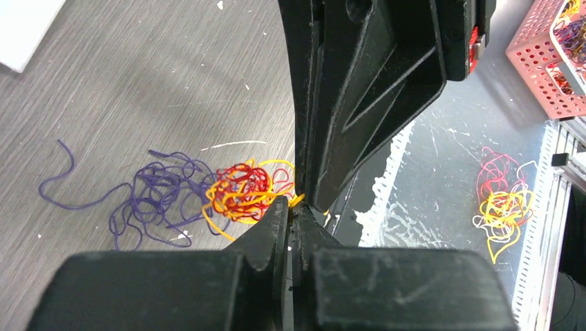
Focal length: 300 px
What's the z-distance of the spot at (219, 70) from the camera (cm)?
Approx. 36.0 centimeters
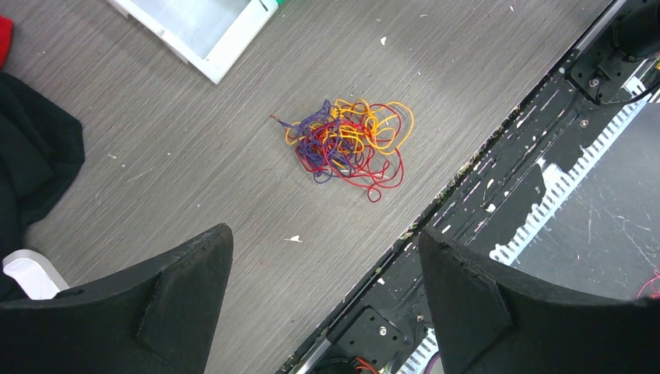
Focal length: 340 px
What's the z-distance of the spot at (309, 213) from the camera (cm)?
Approx. 43.3 centimeters
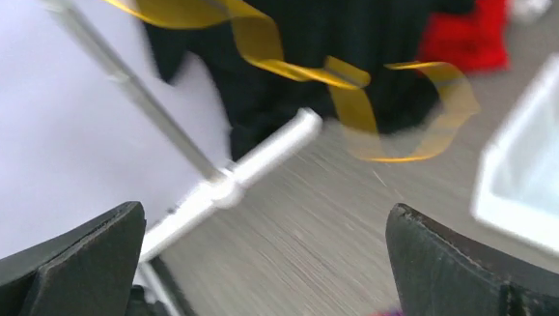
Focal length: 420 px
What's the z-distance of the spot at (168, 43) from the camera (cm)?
Approx. 64.7 centimeters
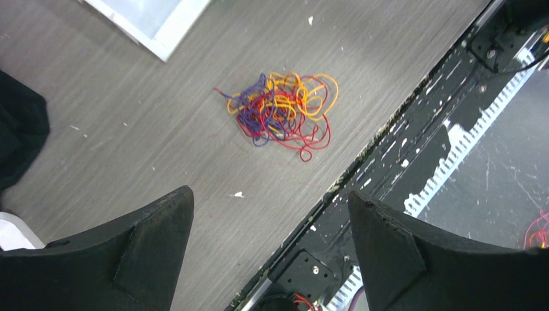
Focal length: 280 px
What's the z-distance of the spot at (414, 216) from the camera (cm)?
Approx. 44.8 centimeters
